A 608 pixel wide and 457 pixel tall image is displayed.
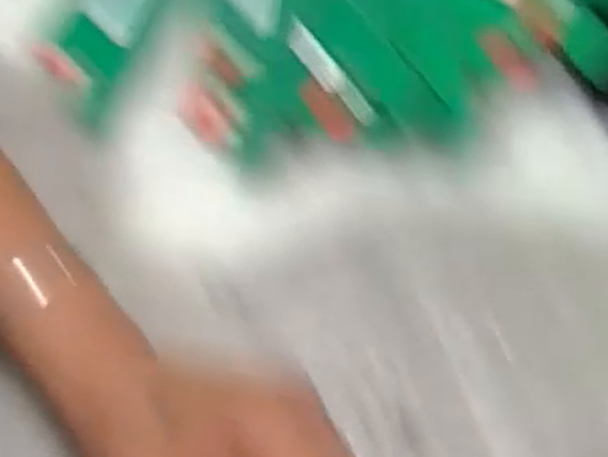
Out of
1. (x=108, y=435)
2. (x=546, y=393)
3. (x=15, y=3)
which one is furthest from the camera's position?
(x=15, y=3)

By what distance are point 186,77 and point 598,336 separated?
0.217 metres

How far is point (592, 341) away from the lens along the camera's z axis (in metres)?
0.410

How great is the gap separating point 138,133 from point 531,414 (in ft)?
0.707

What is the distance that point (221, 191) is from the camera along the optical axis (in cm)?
42.3

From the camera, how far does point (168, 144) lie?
43.1 centimetres

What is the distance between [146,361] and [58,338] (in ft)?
0.111

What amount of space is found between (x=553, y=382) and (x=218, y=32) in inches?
8.49

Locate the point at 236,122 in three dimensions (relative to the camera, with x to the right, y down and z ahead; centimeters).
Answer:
(-3.1, -4.8, 42.1)

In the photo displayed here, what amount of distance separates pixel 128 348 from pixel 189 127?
0.124m

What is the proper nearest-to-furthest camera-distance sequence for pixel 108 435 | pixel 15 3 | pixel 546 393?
pixel 108 435
pixel 546 393
pixel 15 3

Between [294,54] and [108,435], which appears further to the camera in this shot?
[294,54]

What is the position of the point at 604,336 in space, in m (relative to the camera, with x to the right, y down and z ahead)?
(0.129, 0.046, 0.410)

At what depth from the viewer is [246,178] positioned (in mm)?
422

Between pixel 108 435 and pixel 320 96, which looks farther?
pixel 320 96

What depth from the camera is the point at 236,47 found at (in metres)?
0.427

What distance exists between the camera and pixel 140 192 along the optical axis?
0.431 metres

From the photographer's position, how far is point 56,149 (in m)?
0.440

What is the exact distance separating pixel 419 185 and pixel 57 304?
17.2 centimetres

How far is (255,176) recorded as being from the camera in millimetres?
422

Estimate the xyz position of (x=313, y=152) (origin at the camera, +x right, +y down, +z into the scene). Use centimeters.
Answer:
(0.4, -3.5, 42.1)

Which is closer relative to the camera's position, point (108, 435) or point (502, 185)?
point (108, 435)

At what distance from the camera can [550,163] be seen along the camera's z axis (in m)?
0.422
